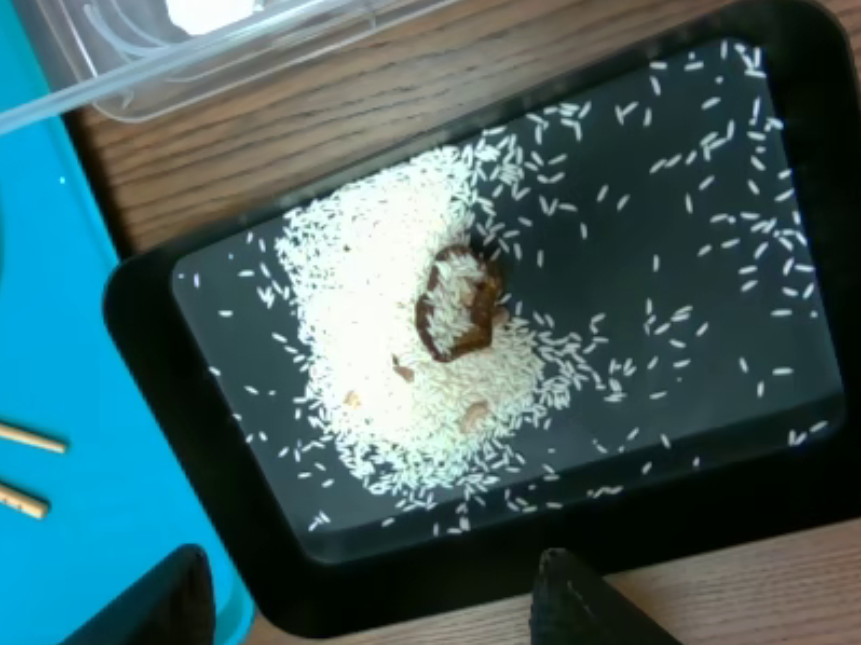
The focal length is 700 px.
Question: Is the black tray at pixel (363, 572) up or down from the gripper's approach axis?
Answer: down

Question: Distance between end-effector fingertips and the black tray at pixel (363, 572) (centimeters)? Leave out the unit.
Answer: 25.3

